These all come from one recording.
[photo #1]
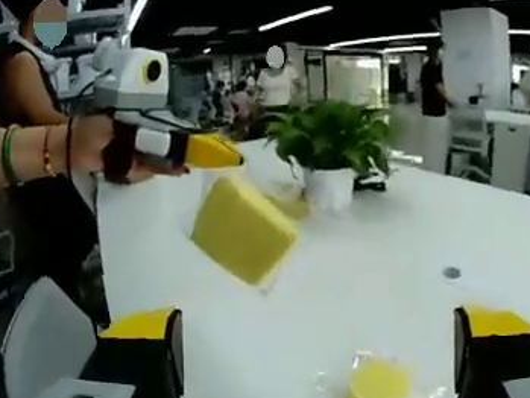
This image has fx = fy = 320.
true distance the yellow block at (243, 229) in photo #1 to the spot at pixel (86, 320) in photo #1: 0.373 m
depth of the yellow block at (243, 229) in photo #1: 0.282 m
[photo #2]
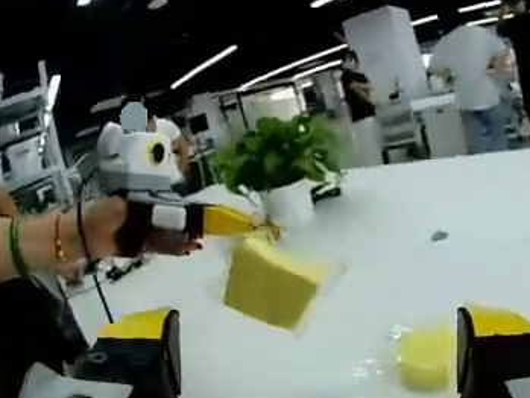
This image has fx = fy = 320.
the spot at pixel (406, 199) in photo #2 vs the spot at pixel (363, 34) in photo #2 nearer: The spot at pixel (406, 199) in photo #2
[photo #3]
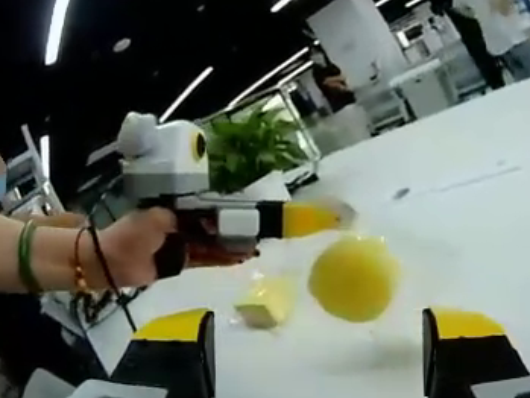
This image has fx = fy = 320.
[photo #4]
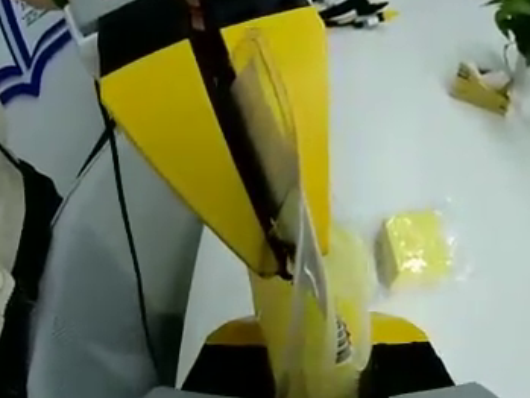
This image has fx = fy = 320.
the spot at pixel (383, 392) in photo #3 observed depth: 0.238 m
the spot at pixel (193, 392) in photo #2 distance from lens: 0.405 m
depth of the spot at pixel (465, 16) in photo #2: 4.366 m
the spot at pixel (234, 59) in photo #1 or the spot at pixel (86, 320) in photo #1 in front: The spot at pixel (86, 320) in photo #1
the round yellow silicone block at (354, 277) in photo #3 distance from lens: 0.251 m
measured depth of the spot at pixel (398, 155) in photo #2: 3.502 m
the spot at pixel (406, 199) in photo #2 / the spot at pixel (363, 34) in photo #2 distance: 5.300 m
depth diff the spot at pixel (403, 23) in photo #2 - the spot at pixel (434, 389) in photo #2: 4.673 m
